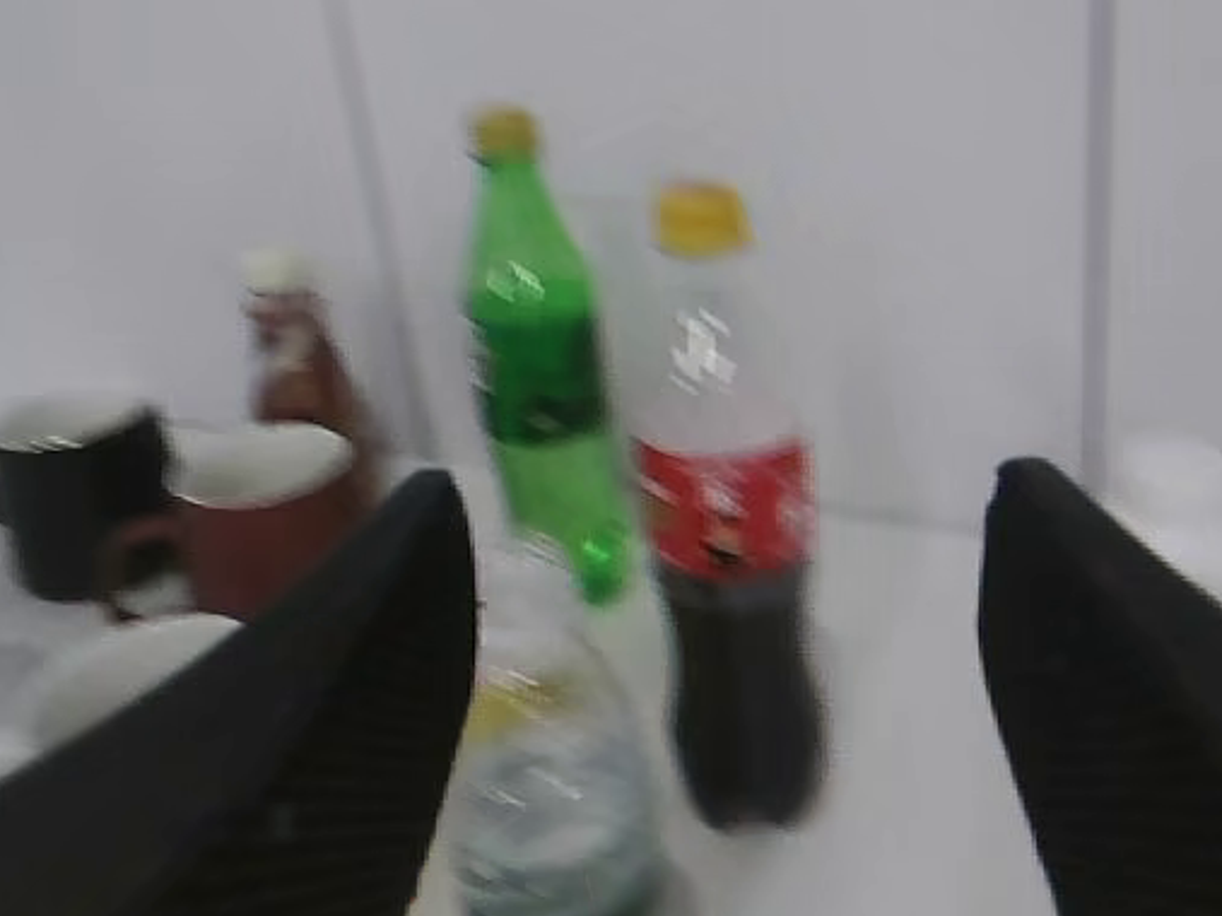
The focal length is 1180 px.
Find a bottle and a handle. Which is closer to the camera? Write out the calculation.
Bottle: at (724, 464), depth ≈ 39.5 cm
Handle: at (162, 526), depth ≈ 60.4 cm
Depths: 39.5 < 60.4
Closer to the camera: bottle
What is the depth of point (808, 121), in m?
0.55
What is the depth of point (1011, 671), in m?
0.11
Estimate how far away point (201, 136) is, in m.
0.69
